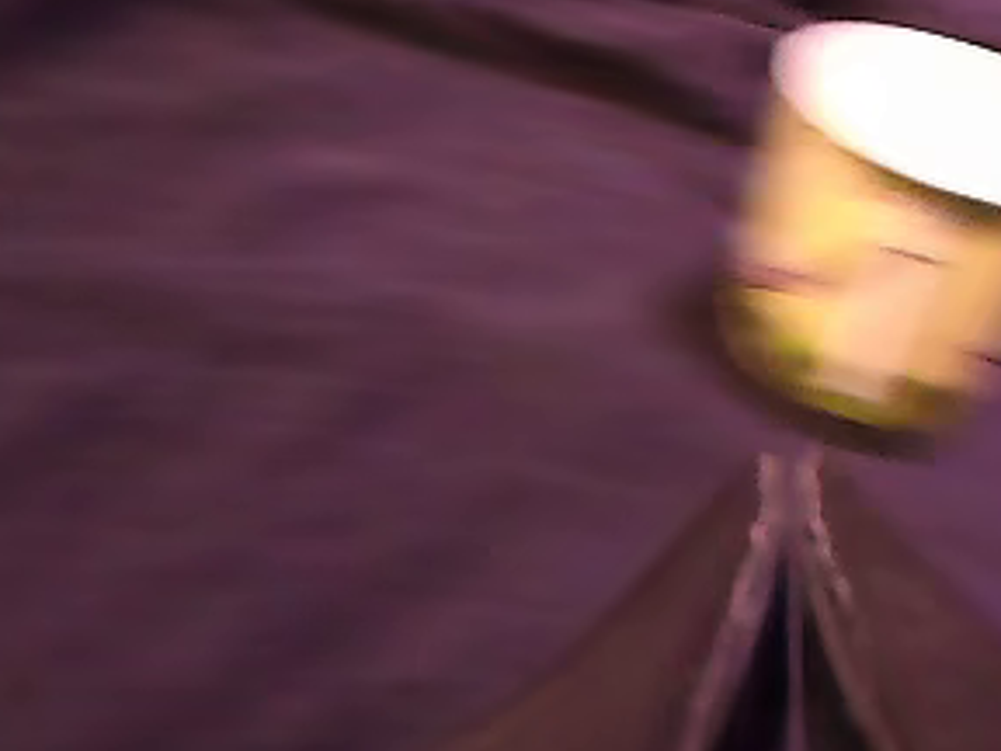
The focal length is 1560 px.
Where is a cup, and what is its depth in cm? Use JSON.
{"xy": [940, 182], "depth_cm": 36.6}
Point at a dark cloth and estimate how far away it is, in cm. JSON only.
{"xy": [168, 363], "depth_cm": 36.0}
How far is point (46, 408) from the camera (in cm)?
33.8
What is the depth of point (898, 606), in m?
0.100
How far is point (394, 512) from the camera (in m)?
0.337
